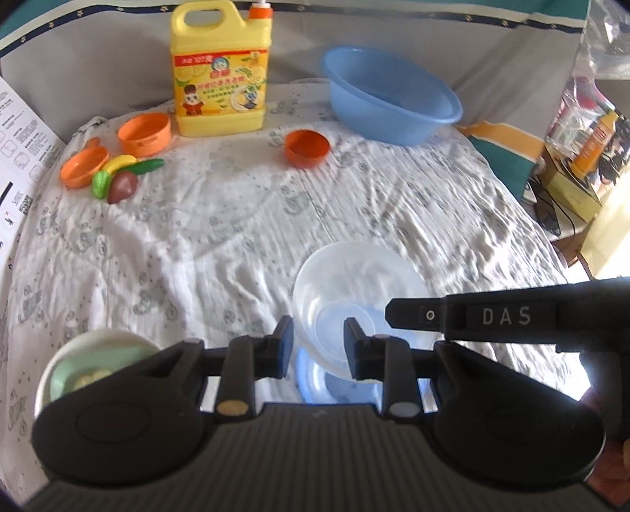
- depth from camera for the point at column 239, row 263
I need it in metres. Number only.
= 0.299
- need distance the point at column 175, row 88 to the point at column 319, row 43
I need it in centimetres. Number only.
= 31.6
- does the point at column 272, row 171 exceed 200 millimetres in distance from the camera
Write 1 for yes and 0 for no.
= 1
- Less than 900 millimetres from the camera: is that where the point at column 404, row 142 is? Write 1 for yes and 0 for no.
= 1
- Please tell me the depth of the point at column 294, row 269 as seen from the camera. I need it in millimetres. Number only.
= 306
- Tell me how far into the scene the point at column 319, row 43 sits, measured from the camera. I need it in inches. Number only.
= 19.4
